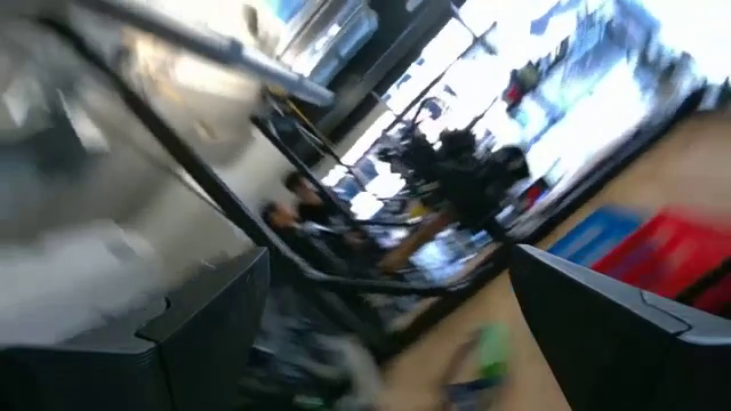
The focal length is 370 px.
For the spot at x=286, y=85 versus the spot at x=158, y=257, the deeper object is the spot at x=158, y=257.
For the spot at x=681, y=180 versus the spot at x=631, y=298, the deeper object is the spot at x=681, y=180.
For the spot at x=213, y=182 versus the spot at x=226, y=109, the deeper object is the spot at x=226, y=109.
From the viewpoint of this photo, the spot at x=329, y=373 is 0.77 metres away.
